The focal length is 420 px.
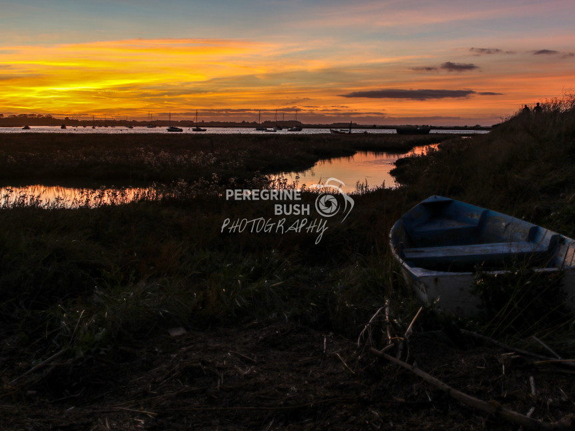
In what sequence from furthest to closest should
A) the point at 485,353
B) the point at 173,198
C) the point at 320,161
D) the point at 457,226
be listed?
the point at 320,161 → the point at 173,198 → the point at 457,226 → the point at 485,353

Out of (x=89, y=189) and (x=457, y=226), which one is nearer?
(x=457, y=226)

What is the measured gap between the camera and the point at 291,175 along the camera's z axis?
24.4 metres

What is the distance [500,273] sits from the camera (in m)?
4.48

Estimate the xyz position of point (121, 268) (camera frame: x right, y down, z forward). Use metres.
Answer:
(-2.44, 0.78, 6.14)

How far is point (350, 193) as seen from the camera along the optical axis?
15.5 metres

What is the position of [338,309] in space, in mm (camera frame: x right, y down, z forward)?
(568, 1050, 4685)

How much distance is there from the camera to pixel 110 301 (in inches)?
181

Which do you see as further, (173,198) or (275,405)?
(173,198)

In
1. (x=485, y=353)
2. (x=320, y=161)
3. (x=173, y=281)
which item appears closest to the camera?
(x=485, y=353)

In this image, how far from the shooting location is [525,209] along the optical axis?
896 cm

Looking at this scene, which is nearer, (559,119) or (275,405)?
(275,405)

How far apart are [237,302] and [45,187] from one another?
18508 millimetres

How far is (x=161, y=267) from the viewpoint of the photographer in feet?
20.4

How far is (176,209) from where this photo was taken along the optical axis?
11142 mm

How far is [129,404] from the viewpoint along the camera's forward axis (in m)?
3.07

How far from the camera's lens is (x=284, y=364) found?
12.0ft

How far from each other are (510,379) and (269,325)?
2316mm

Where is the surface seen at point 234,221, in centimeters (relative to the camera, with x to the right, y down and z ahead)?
(-121, 14, 956)

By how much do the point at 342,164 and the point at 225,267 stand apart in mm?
27874

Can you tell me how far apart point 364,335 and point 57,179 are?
22751mm

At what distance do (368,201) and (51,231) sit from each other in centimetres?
871

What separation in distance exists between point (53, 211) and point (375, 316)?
8.05m
